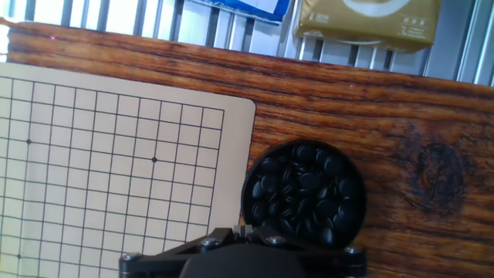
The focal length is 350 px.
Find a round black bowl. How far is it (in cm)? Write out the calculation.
Position in the image: (304, 198)
Edge pixels: (249, 173), (366, 207)
Size in pixels = sqrt((366 - 249)**2 + (207 - 173)**2) = 122 px
True size ~ 12.5 cm
Depth = focal length * true size / size in pixels = 350 * 12.5 / 122 = 35.9 cm
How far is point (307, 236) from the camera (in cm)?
36.4
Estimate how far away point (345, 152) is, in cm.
39.8
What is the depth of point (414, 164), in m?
0.400
